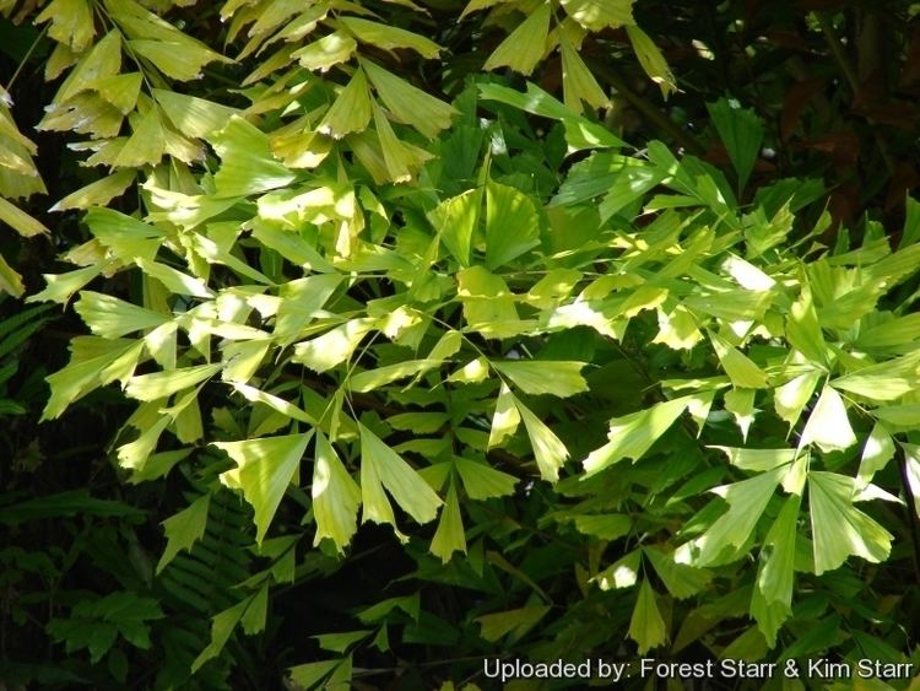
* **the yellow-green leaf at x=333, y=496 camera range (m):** 1.98
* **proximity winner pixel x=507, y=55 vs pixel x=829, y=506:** pixel x=829, y=506
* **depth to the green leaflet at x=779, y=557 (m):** 1.94
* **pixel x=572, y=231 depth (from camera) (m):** 2.17
